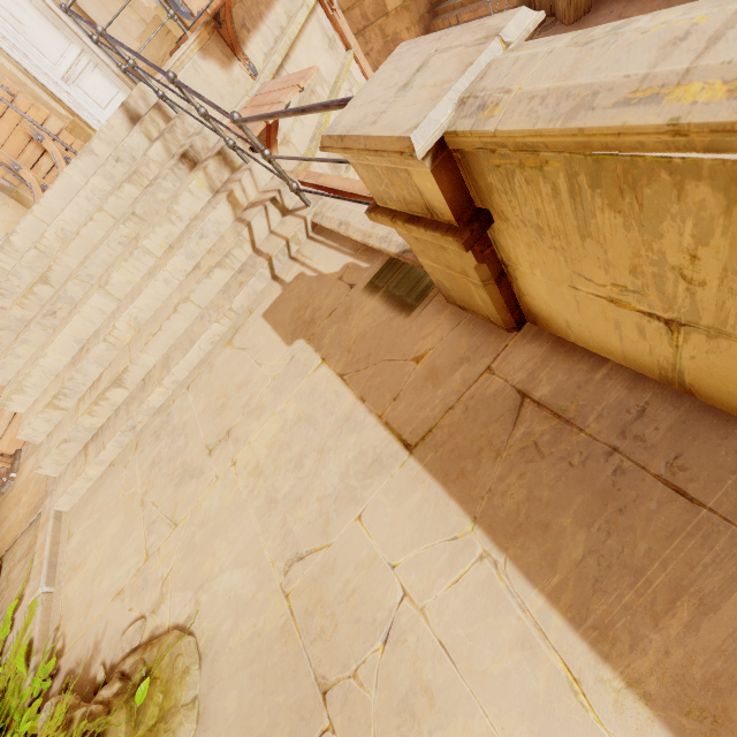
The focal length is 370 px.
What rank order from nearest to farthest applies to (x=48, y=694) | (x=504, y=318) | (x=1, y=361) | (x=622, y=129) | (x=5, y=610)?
(x=622, y=129), (x=504, y=318), (x=48, y=694), (x=5, y=610), (x=1, y=361)

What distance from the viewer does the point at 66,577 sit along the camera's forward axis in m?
3.22

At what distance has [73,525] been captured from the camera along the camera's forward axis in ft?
11.9

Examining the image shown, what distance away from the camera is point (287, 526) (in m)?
2.13

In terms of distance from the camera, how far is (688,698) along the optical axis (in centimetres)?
104

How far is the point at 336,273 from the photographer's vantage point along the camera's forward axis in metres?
3.14

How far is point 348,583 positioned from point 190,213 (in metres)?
4.39

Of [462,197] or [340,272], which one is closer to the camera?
[462,197]

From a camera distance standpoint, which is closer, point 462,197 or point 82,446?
point 462,197

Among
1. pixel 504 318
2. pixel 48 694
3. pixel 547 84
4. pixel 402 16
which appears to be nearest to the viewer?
pixel 547 84

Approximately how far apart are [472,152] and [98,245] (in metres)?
5.14

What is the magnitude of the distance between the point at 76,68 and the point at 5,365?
6.82 m

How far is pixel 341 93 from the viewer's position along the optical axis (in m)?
7.94

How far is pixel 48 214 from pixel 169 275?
105 inches

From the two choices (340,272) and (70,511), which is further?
(70,511)

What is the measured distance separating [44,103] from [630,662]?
465 inches

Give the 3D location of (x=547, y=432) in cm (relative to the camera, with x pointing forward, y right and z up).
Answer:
(159, 77, -28)

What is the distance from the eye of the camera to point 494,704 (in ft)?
4.14

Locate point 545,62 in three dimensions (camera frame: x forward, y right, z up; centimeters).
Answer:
(93, 44, 77)

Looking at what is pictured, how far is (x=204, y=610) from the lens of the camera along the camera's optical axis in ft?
7.13

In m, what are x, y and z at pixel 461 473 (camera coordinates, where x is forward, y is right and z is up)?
(1.71, 0.43, -0.49)

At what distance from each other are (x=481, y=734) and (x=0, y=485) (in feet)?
21.6

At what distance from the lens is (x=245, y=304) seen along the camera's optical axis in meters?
3.79
